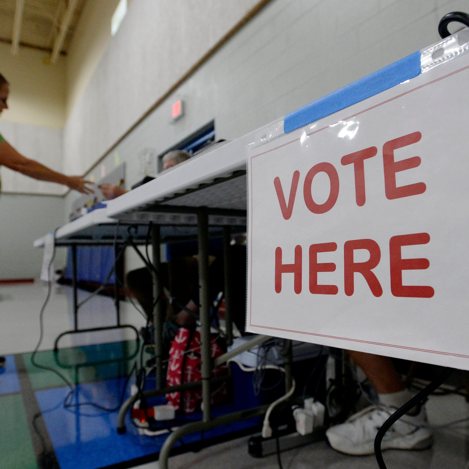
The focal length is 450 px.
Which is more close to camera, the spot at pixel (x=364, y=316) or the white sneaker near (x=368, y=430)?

spot at pixel (x=364, y=316)

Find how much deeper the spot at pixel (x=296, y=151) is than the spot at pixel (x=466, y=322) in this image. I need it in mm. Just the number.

110

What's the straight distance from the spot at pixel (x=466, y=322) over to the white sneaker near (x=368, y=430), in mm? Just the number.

594

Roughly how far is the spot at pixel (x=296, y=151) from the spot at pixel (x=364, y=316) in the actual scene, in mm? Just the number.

192

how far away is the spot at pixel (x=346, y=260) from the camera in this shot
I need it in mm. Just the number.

455

